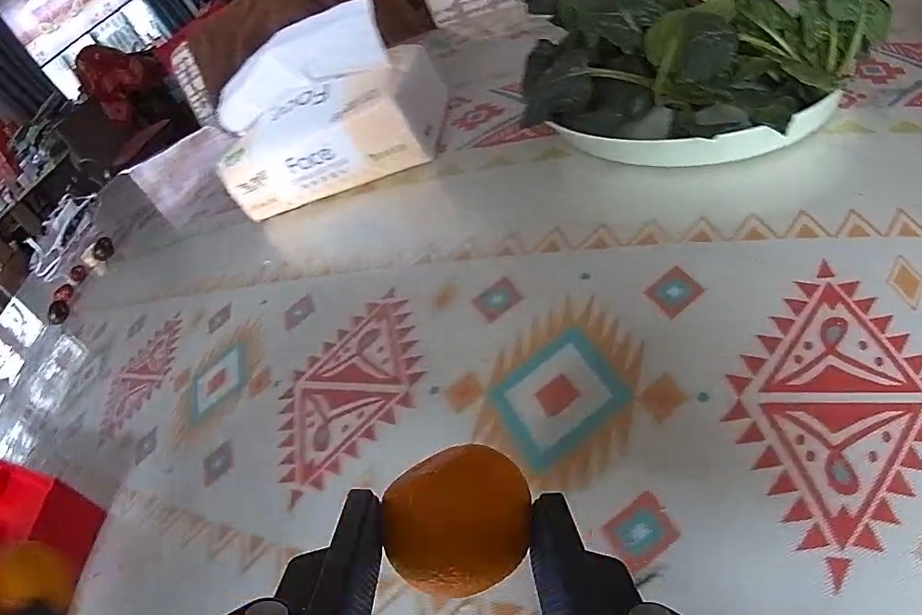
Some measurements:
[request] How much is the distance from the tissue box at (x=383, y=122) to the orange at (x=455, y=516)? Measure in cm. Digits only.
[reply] 25.4
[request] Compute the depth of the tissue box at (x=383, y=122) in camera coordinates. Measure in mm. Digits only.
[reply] 300
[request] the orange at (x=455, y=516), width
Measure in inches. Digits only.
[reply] 1.2
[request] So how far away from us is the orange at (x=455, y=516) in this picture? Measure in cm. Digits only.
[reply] 11.0
